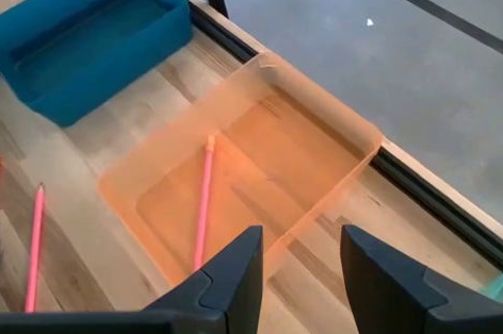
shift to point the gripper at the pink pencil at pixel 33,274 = left by 0.28 m and down by 0.18 m
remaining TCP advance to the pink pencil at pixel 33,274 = 0.23 m
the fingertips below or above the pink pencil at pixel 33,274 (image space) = above
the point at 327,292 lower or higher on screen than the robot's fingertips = lower
